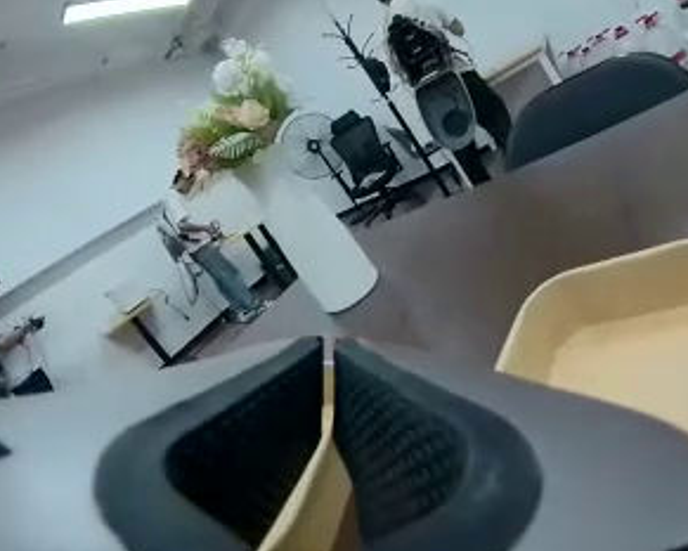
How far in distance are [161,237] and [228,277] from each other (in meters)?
0.679

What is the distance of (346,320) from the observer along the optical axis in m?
0.461

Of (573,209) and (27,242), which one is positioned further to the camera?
(27,242)

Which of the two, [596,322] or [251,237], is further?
[251,237]

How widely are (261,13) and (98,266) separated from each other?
317.9cm

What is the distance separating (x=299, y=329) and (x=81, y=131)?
348.9 cm

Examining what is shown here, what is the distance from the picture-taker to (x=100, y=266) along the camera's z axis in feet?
9.258

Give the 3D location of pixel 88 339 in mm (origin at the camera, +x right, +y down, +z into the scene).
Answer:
(-2102, 650, 2710)

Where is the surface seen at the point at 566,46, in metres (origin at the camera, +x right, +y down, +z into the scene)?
(1.729, -1.603, 2.047)

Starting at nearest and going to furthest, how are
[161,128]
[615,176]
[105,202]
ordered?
1. [615,176]
2. [105,202]
3. [161,128]

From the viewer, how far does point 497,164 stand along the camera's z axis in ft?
8.832

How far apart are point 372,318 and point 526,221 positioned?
0.668 feet

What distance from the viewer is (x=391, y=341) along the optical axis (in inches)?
14.10

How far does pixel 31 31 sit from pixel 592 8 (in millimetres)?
4560

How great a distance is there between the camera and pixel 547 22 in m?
2.006

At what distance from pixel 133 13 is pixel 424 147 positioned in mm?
3134

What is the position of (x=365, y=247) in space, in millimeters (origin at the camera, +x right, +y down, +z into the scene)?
(39, -50, 652)

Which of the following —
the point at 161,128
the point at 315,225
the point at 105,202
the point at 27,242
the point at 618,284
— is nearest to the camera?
the point at 618,284

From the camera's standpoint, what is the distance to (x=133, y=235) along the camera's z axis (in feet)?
9.971

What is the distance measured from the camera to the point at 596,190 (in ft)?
1.040

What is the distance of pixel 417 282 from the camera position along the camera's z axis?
1.387ft

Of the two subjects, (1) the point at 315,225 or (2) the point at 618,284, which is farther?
(1) the point at 315,225

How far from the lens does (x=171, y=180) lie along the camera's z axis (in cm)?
328.4
